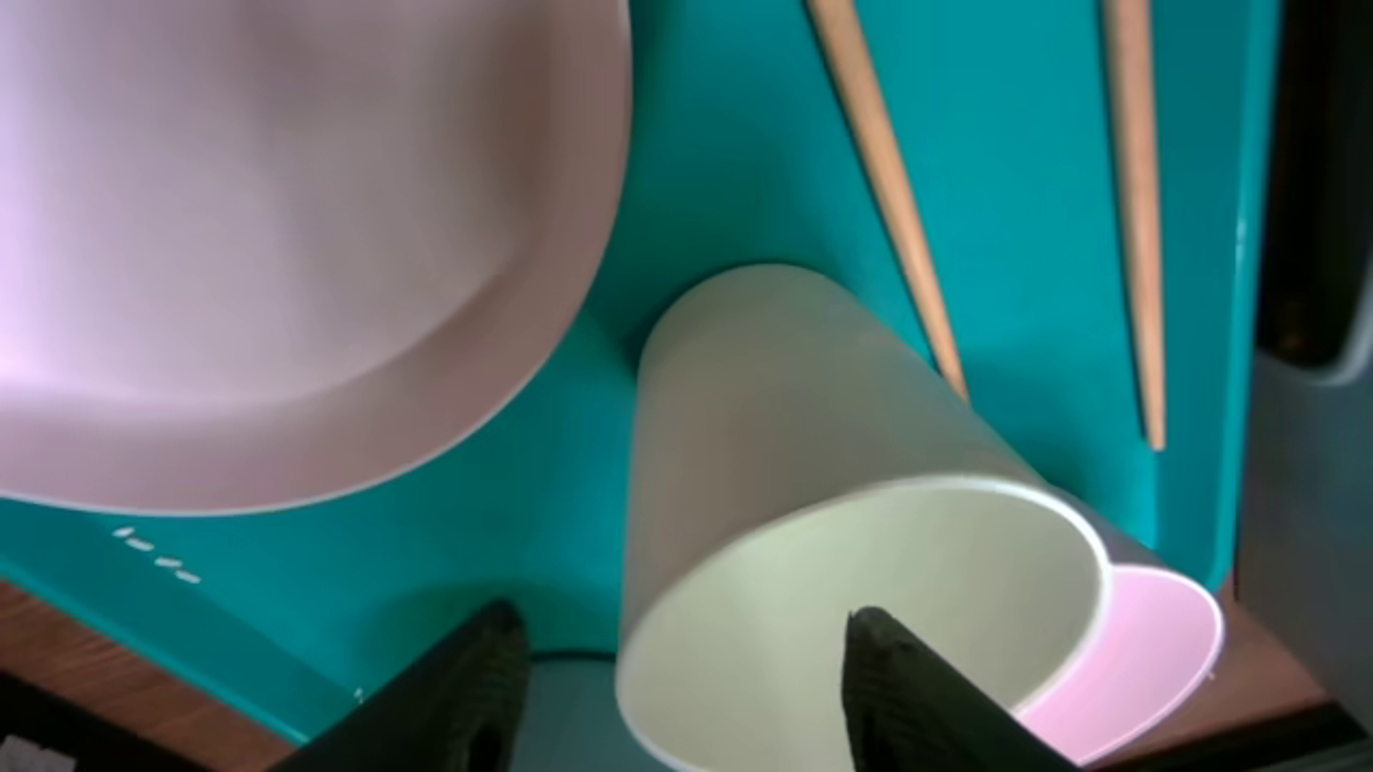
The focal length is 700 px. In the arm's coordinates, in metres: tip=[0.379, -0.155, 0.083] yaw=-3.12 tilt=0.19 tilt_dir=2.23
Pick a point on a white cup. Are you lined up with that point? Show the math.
White cup: at (831, 496)
Going straight down, the gripper lands at: (655, 416)
Gap right in the picture ≈ 0.018 m
Gap up in the picture ≈ 0.024 m, after correcting for the viewing angle (in raw pixels, the point is below the landing spot)
Picture right, in the arm's axes = (cos(yaw), sin(yaw)) = (cos(-3.12), sin(-3.12)) = (-1.000, -0.022)
Picture up, in the arm's axes = (-sin(yaw), cos(yaw)) = (0.022, -1.000)
Move = gap right × picture right + gap up × picture up = 0.018 × (-1.000, -0.022) + 0.024 × (0.022, -1.000) = (-0.017, -0.024) m
New position = tip + move = (0.379, -0.155) + (-0.017, -0.024) = (0.362, -0.179) m
Length of the move = √((-0.017)² + (-0.024)²) = 0.029 m
Lined up (within 0.02 m)? 0.029 ≥ 0.02, so no
